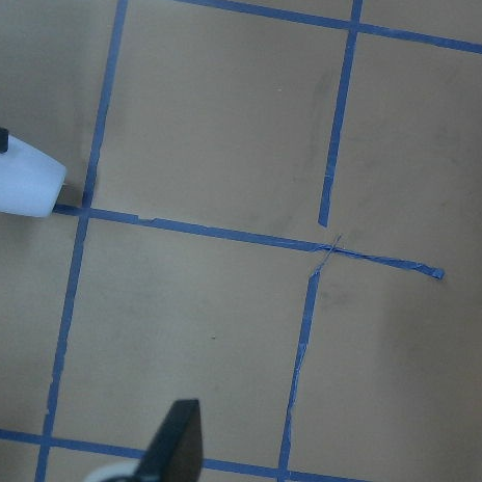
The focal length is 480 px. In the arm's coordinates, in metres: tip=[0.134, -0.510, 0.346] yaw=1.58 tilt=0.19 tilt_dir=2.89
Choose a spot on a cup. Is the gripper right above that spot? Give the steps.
Cup: pixel (17, 181)
Spot straight below the gripper: (305, 312)
Gap right in the image ≈ -0.262 m
Gap up in the image ≈ 0.132 m
Image right, in the arm's axes = (cos(yaw), sin(yaw)) = (cos(1.58), sin(1.58)) = (-0.009, 1.000)
Image up, in the arm's axes = (-sin(yaw), cos(yaw)) = (-1.000, -0.009)
Move = gap right * image right + gap up * image up = -0.262 * (-0.009, 1.000) + 0.132 * (-1.000, -0.009) = (-0.130, -0.263) m
Target = tip + move = (0.134, -0.510) + (-0.130, -0.263) = (0.004, -0.773) m
Distance to move = sqrt((-0.130)^2 + (-0.263)^2) = 0.293 m
Lined up (within 0.02 m)? 0.293 >= 0.02, so no
